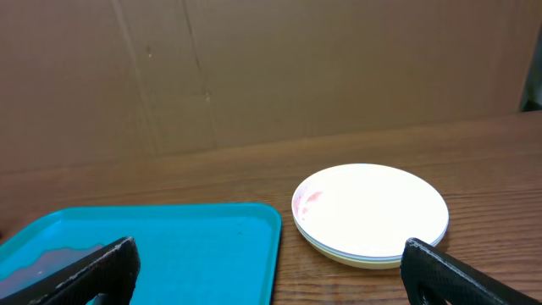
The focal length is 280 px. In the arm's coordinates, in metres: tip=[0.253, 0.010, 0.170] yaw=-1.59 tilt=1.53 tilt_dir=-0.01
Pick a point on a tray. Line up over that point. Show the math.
Tray: at (212, 246)
Going straight down, the gripper lands: below the picture
Gap right in the picture ≈ -0.103 m
Gap up in the picture ≈ 0.193 m
Picture right, in the arm's axes = (cos(yaw), sin(yaw)) = (cos(-1.59), sin(-1.59)) = (-0.019, -1.000)
Picture up, in the arm's axes = (-sin(yaw), cos(yaw)) = (1.000, -0.019)
Move = gap right * picture right + gap up * picture up = -0.103 * (-0.019, -1.000) + 0.193 * (1.000, -0.019) = (0.195, 0.099) m
New position = tip + move = (0.253, 0.010) + (0.195, 0.099) = (0.448, 0.109) m
Length of the move = sqrt(0.195^2 + 0.099^2) = 0.219 m
Lined up before moving (within 0.02 m)? 0.219 >= 0.02, so no
